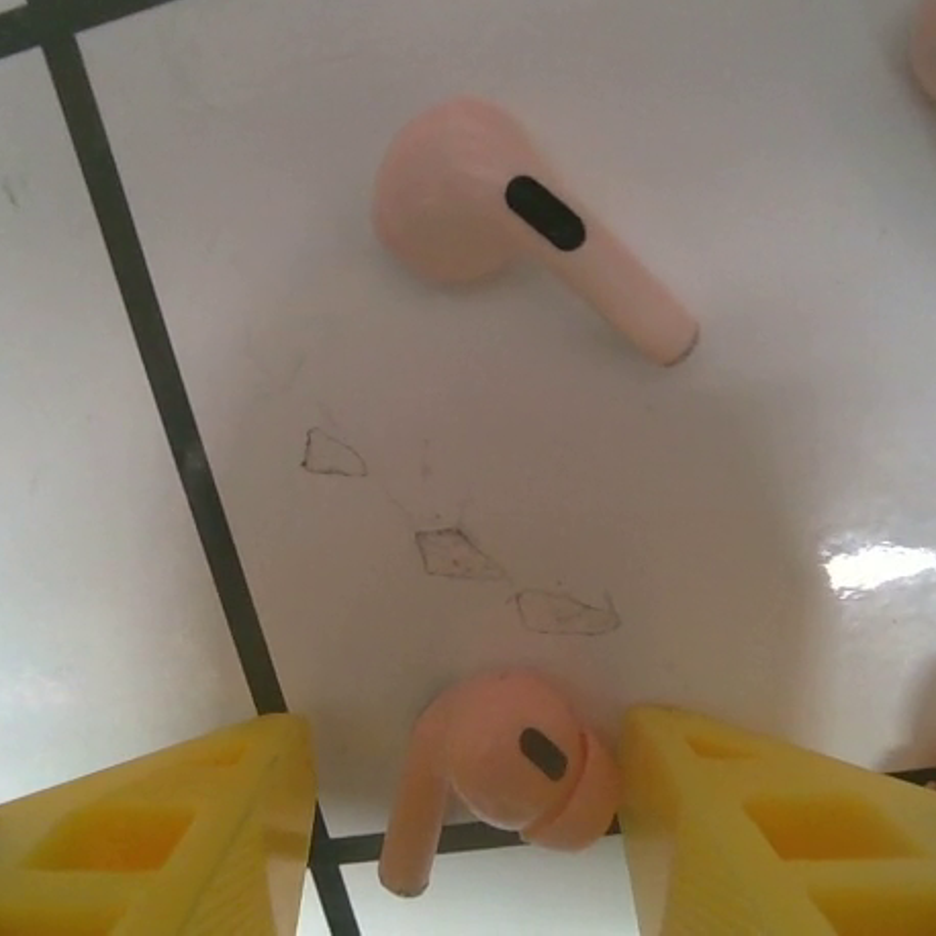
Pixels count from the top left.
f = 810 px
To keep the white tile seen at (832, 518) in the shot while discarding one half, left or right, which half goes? left
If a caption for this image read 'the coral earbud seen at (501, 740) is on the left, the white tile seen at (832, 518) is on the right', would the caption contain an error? no
